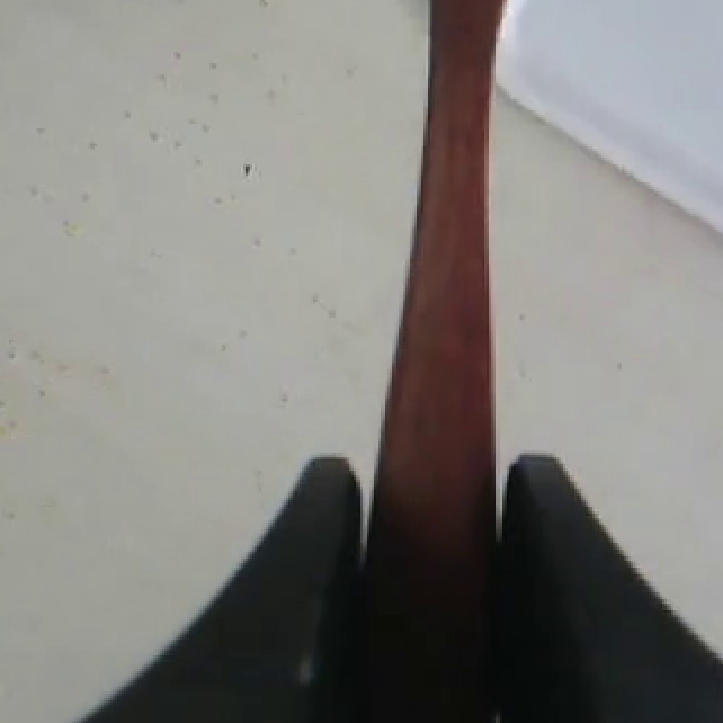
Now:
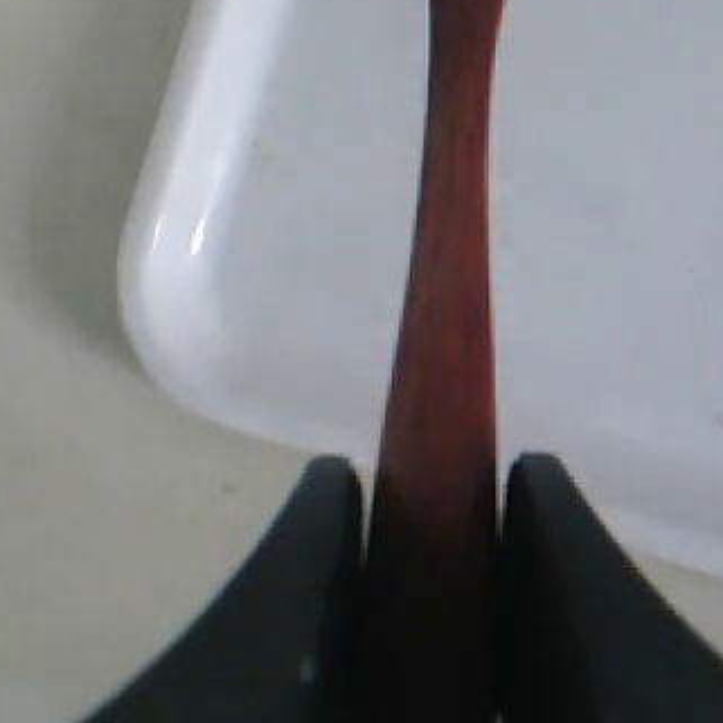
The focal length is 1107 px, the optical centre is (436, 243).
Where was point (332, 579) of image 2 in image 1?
on the gripper
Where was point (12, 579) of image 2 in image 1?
[356, 161]
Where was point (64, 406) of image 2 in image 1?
[411, 67]
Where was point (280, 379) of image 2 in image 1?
[546, 85]
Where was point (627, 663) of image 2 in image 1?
on the gripper
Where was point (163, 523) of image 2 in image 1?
hidden
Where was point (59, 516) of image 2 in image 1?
[393, 132]
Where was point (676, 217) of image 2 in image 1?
out of view
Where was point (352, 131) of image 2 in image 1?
out of view
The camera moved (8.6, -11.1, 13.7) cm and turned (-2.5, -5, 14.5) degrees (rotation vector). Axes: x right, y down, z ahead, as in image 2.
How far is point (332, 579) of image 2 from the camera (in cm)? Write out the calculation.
Match in image 1: it moves with the camera, so can't triangulate
Depth ≈ 8.9 cm
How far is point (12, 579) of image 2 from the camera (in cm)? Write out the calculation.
Match in image 1: (356, 161)
Lens distortion: small
Corrected for the turn = (356, 161) rotated by (2.5, 5, -14.5) degrees = (428, 124)
Shift in y = 124 − 579 = -455 px
Pixels from centre = 124 − 243 = -119 px
Depth = (focal length × move down − pixels from centre × move ahead) / shift = (1107 × (-11.1) − (-119) × 13.7) / (-455) = (-12287.7 − (-1630.3)) / (-455) = -10657.4 / (-455) = 23.4 cm
